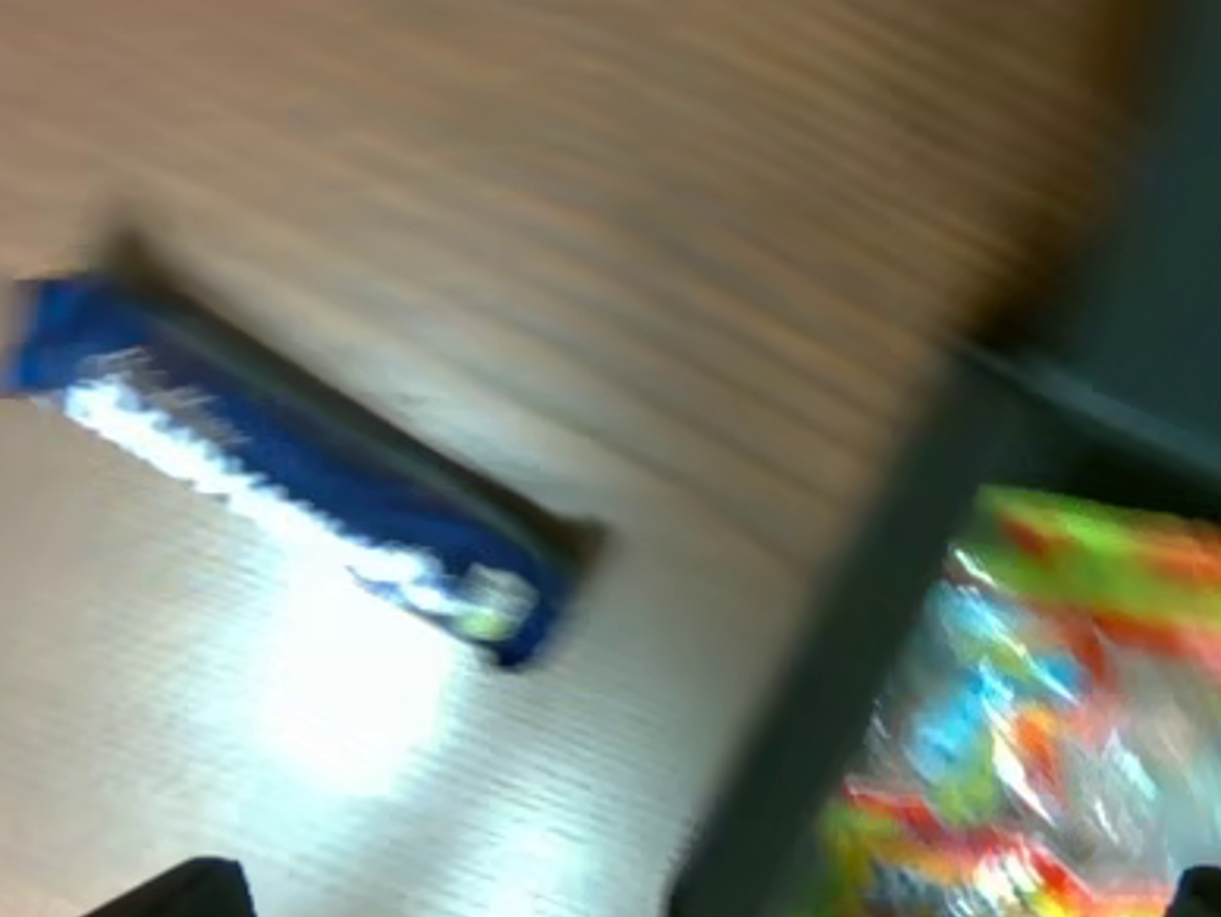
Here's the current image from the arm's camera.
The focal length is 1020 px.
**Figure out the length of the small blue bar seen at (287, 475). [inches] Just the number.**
5.5

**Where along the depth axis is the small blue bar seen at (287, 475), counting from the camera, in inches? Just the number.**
9.4

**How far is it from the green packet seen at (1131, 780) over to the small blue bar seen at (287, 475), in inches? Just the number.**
8.7

